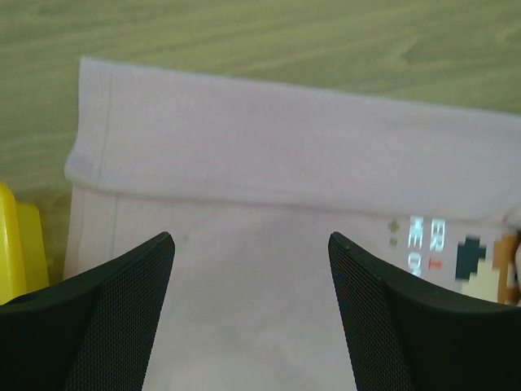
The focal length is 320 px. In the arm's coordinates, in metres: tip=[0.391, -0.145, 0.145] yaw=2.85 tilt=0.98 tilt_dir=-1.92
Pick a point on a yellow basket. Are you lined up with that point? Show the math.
Yellow basket: at (24, 274)
Spot straight below the gripper: (243, 237)
Error right in the picture ≈ -0.155 m
Error up in the picture ≈ -0.027 m
Picture right, in the arm's axes = (cos(yaw), sin(yaw)) = (cos(2.85), sin(2.85)) = (-0.958, 0.287)
Picture up, in the arm's axes = (-sin(yaw), cos(yaw)) = (-0.287, -0.958)
Move = error right × picture right + error up × picture up = -0.155 × (-0.958, 0.287) + (-0.027) × (-0.287, -0.958) = (0.156, -0.019) m
Target = tip + move = (0.391, -0.145) + (0.156, -0.019) = (0.547, -0.164) m
Length of the move = √(0.156² + (-0.019)²) = 0.157 m
Lined up (within 0.02 m)? 0.157 ≥ 0.02, so no
